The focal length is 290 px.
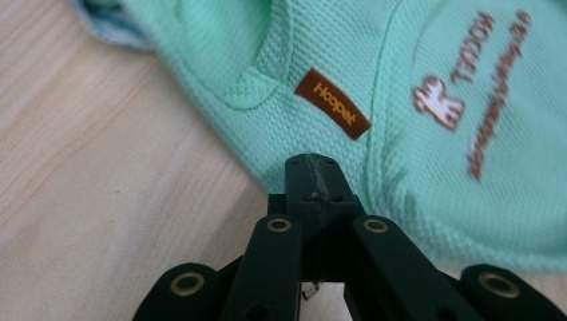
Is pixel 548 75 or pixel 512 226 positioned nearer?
pixel 512 226

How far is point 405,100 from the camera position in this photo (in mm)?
104

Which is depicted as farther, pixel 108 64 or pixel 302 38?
pixel 108 64

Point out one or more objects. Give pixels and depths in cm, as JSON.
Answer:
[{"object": "green fabric", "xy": [312, 133], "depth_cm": 9.7}]

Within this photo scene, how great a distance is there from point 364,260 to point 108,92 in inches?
4.56

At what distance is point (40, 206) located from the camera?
10.5cm

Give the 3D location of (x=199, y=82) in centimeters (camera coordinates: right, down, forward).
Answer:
(-2.8, -2.6, 9.8)

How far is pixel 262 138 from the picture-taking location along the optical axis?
97 millimetres

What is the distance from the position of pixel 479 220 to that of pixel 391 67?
0.202 feet

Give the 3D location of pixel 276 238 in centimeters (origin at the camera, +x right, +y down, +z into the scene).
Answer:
(-0.2, 1.8, 6.6)

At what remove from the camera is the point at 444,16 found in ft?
0.415

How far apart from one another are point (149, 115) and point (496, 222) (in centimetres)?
13.5

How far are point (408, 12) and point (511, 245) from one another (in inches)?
3.77

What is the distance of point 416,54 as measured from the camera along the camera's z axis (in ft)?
0.374

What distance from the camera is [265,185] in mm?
99

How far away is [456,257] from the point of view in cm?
9.4

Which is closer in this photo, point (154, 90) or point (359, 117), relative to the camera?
point (359, 117)

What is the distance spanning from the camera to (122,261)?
102mm
